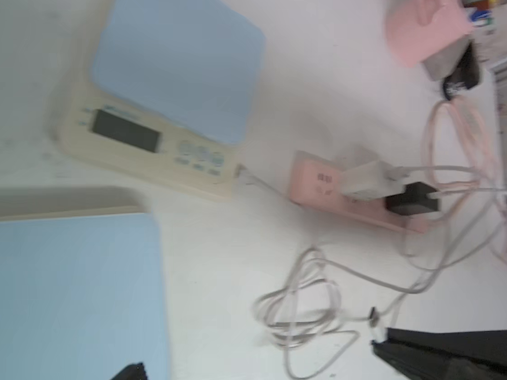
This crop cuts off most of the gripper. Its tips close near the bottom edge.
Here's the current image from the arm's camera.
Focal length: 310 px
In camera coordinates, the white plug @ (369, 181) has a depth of 31.8 cm.
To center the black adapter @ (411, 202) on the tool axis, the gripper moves 13.6 cm to the right and 7.6 cm down.
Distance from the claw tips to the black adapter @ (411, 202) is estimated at 31.1 cm.
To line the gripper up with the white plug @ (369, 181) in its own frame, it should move 7.3 cm to the right and 3.5 cm down.
